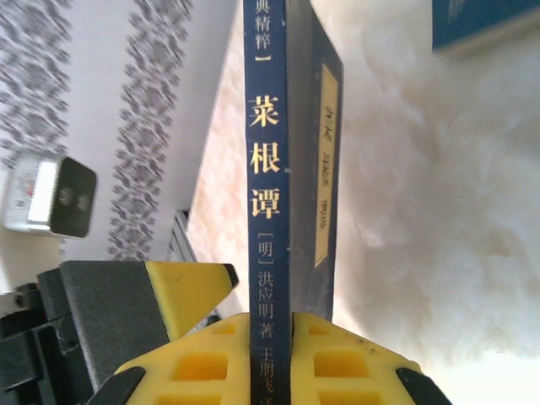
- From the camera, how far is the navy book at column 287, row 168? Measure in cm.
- 6.4 cm
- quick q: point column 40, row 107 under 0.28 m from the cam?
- no
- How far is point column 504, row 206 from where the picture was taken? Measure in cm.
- 14.7 cm
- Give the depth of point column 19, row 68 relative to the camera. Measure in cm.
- 37.4 cm
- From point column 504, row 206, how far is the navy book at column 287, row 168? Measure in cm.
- 13.2 cm
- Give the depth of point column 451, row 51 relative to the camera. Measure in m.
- 0.168 m
